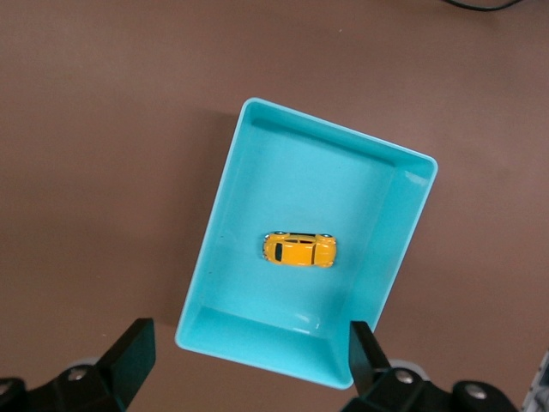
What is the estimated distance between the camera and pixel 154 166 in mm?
476

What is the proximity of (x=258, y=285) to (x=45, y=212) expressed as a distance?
33.2 centimetres

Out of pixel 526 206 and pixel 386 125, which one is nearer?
pixel 386 125

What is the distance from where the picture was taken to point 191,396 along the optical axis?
0.54m

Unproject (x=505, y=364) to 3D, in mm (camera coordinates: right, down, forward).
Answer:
(389, 267, 559)

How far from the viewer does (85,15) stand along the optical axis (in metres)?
0.44

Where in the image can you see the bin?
(212, 245)

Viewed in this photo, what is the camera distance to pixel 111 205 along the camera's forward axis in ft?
1.58

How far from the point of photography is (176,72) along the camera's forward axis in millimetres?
455

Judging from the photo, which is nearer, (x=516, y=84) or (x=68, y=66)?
(x=68, y=66)

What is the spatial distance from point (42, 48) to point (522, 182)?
717mm

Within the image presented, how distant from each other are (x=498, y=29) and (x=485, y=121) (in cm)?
12.6

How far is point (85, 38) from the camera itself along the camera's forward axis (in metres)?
0.44

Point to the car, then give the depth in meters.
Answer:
[299,249], 0.465 meters

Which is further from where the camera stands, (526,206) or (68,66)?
(526,206)

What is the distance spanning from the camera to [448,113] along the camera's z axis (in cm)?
48.2

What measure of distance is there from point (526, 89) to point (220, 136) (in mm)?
450

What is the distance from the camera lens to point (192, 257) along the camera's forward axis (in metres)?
0.50

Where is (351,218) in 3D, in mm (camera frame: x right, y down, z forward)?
(113, 17, 502)
